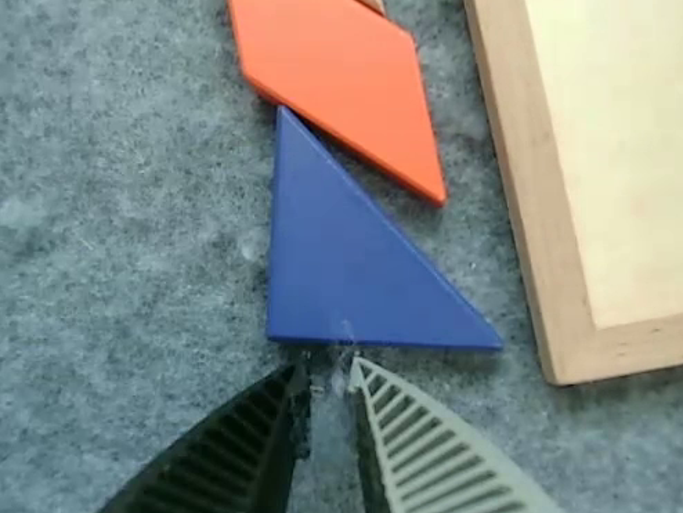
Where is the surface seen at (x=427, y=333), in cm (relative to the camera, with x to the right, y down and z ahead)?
(1.7, 1.5, 12.1)

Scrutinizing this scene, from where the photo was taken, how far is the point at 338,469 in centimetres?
13.0

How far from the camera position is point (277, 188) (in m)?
0.125

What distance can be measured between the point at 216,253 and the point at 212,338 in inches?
0.71

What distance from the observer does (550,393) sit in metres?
0.127

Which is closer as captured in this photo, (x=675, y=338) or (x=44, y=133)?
(x=675, y=338)

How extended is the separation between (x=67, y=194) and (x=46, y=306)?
0.97 inches

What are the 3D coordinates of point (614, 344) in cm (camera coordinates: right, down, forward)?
(5.2, 1.7, 11.9)

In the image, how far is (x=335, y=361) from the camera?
130mm

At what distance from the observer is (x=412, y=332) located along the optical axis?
121 millimetres

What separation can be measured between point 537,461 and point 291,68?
9.4 centimetres

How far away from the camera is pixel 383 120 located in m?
0.126

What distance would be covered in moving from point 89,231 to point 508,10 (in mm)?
99

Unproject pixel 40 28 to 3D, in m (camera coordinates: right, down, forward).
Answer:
(-0.066, -0.050, 0.141)

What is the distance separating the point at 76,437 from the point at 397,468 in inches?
3.05

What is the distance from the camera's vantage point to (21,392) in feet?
0.440

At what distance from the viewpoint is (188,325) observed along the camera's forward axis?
0.133 metres

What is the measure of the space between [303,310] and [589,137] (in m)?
0.068

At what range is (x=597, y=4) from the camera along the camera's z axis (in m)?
0.132

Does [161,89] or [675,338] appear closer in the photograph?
[675,338]
